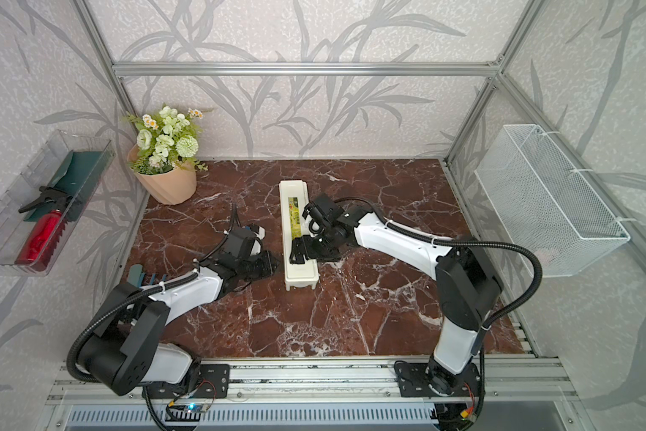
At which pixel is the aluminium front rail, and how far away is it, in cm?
(500, 382), 76.4 cm
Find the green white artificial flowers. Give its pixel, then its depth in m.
(166, 142), 0.880 m
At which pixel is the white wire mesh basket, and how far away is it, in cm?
(558, 215), 63.3 cm
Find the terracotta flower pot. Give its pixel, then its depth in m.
(178, 185), 0.970 m
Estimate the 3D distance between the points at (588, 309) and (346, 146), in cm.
82.3
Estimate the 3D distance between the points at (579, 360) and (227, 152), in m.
1.199
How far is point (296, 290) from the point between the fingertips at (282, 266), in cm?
8.6
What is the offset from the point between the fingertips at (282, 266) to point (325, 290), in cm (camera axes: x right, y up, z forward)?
12.7, -7.3, 1.3
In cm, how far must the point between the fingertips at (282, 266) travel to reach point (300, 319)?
15.1
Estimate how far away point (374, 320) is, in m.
0.846
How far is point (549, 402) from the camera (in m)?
0.733
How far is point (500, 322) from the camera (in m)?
0.844
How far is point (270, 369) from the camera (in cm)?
78.2
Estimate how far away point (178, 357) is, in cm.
60.8
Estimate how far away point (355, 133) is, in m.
1.192
